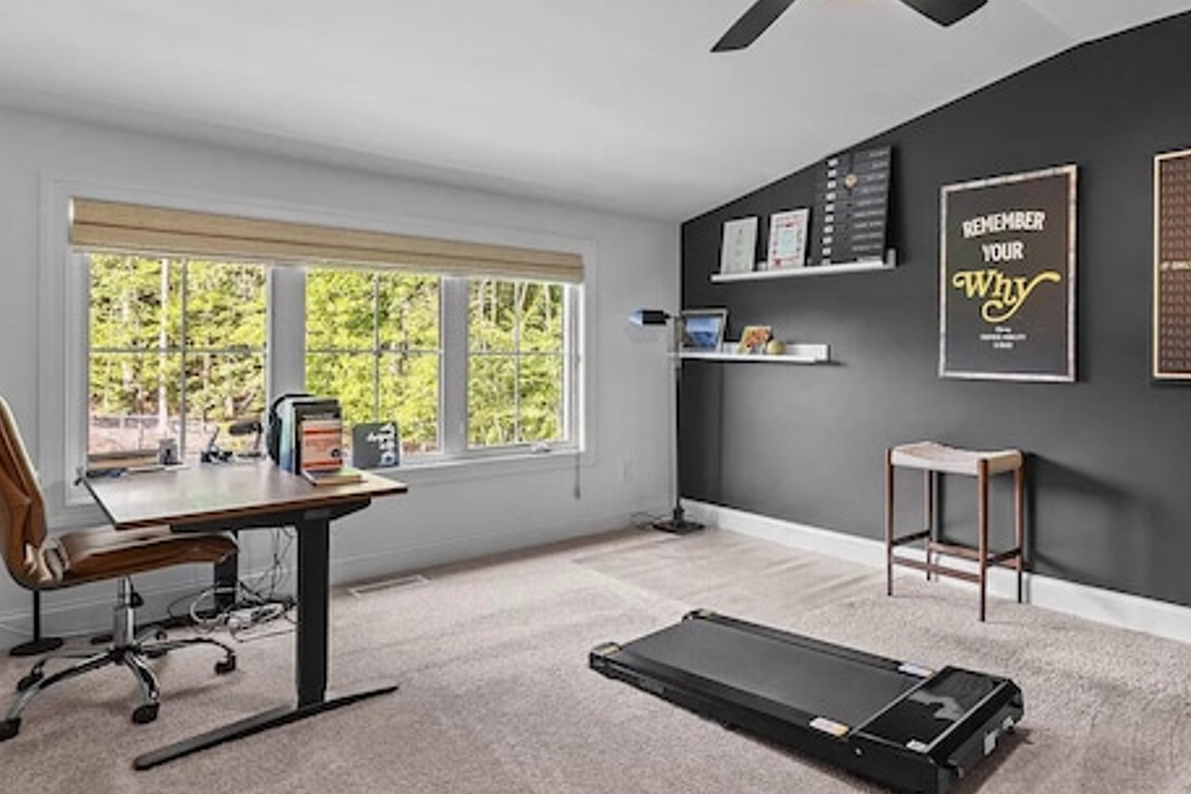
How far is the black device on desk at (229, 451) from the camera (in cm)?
375.6
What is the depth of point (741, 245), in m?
5.260
